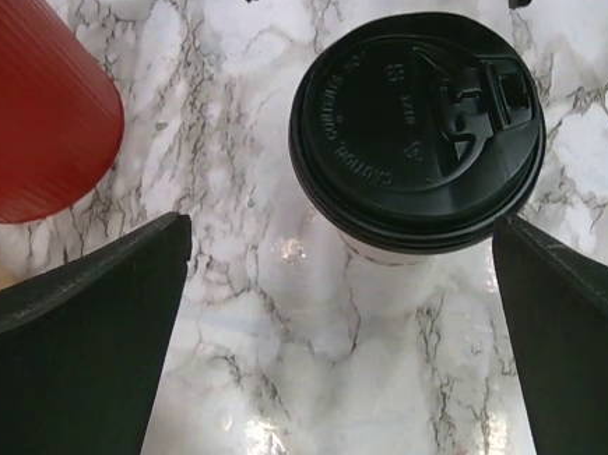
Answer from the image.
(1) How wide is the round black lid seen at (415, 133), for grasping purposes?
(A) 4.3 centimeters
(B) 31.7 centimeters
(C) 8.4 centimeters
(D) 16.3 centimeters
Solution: C
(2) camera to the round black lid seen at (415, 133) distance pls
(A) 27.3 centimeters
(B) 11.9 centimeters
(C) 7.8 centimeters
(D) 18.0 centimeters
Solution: D
